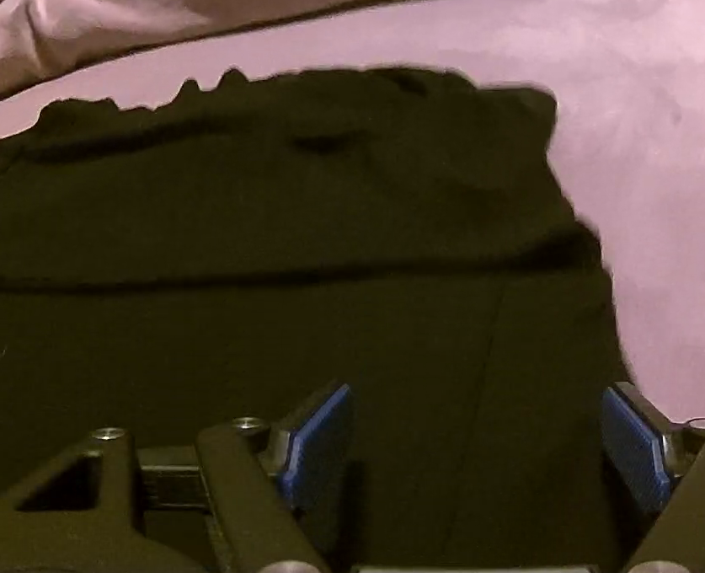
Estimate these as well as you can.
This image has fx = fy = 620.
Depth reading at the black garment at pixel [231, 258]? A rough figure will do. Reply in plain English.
In this image, the depth of the black garment at pixel [231, 258] is roughly 265 millimetres.
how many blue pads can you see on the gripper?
there are two blue pads.
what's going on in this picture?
a gripper with blue-padded fingers is over a dark piece of clothing or cloth lying on a pale pinkish surface, with some pinkish-brown fabric at the top left.
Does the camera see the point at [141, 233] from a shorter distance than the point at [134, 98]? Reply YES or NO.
YES
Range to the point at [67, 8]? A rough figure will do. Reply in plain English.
In this image, the depth of the point at [67, 8] is roughly 554 millimetres.
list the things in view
dark cloth, pinkish-brown fabric, pale pinkish surface, gripper fingers
